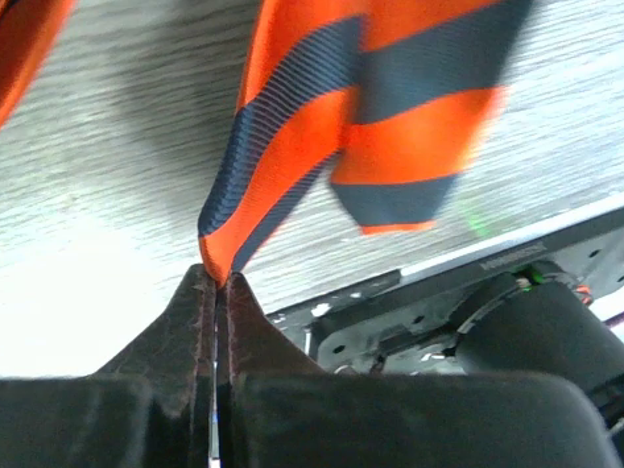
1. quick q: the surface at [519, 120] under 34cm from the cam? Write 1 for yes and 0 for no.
1
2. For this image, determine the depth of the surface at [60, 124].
13.1cm.
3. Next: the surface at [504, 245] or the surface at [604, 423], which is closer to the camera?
The surface at [604, 423].
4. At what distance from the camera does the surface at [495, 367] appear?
26.2cm.
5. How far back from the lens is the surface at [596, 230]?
29.7cm.
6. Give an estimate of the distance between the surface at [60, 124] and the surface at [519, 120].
15.9cm.
